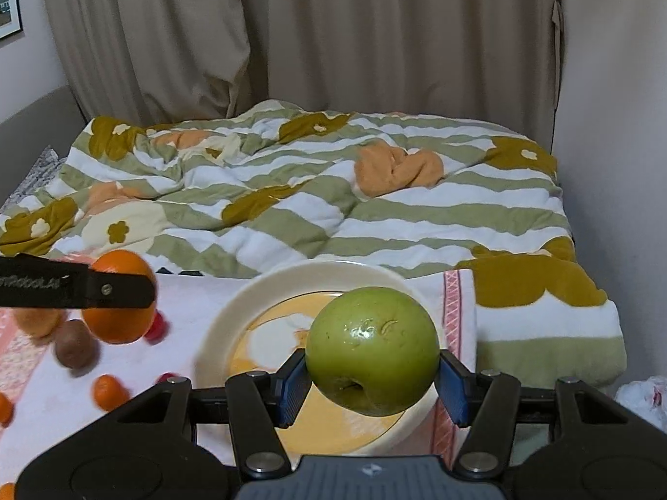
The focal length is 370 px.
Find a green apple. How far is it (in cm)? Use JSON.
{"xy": [371, 345], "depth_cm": 11.5}
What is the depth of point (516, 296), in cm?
45.8
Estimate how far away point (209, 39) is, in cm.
104.8
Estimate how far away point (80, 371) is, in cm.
29.0
